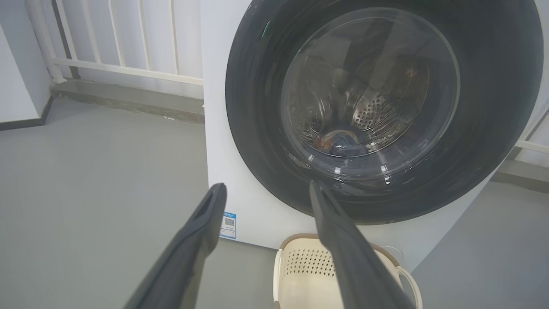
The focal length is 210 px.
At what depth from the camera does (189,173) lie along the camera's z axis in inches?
33.37

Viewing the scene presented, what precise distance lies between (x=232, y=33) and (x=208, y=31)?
0.133ft

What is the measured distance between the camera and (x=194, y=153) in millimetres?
969

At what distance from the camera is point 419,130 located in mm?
372

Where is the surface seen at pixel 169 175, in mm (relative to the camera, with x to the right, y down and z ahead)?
(-407, 102, 823)

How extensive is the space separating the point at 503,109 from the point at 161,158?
103.6cm

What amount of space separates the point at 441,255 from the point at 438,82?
60.5 cm

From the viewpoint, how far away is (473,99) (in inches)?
11.77

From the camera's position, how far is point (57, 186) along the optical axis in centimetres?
71.2

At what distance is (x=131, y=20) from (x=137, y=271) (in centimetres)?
108.0

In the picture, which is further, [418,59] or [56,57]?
[56,57]

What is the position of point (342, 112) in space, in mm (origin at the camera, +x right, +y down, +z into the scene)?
(130, -70, 401)

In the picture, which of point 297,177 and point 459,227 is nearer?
point 297,177

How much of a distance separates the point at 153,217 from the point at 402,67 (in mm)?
749

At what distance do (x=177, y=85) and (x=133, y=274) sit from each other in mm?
967

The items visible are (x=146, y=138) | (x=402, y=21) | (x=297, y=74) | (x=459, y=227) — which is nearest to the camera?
(x=402, y=21)

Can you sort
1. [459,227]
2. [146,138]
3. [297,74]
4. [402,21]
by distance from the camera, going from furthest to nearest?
[146,138], [459,227], [297,74], [402,21]

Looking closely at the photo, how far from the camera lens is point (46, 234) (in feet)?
1.841

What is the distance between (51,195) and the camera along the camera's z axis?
0.675m

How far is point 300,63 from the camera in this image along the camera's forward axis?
1.150 ft

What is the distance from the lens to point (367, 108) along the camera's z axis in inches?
15.31

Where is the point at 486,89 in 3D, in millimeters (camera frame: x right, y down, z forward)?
(303, -86, 286)

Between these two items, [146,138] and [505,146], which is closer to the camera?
[505,146]
